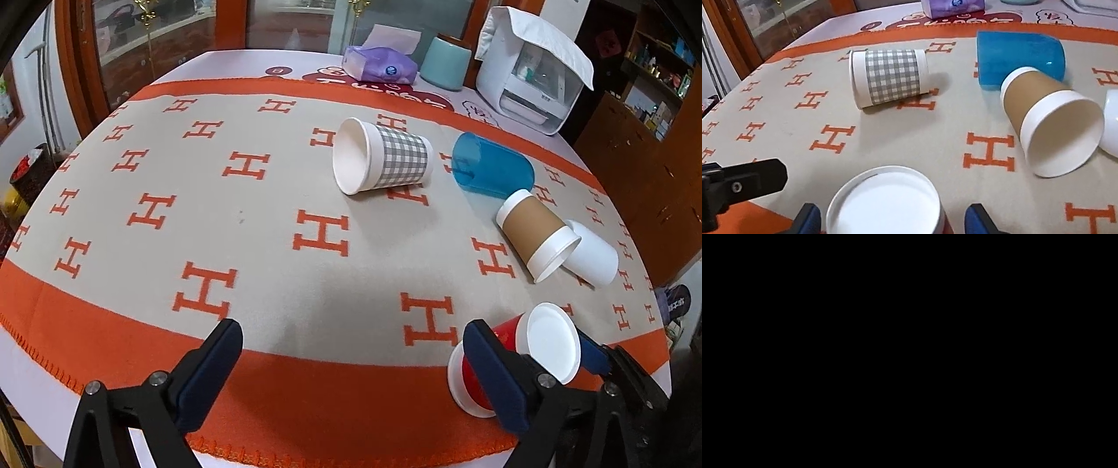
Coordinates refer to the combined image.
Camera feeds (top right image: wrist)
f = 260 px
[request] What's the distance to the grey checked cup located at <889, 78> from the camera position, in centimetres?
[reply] 27.1 centimetres.
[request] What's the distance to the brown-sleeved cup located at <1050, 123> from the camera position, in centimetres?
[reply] 16.0 centimetres.
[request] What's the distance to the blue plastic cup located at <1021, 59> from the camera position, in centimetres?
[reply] 24.0 centimetres.
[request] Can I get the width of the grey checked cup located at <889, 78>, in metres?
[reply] 0.060 metres.
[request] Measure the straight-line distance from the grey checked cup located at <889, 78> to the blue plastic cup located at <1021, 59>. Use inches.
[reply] 5.7 inches.
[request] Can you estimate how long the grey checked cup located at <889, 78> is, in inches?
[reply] 3.4 inches.
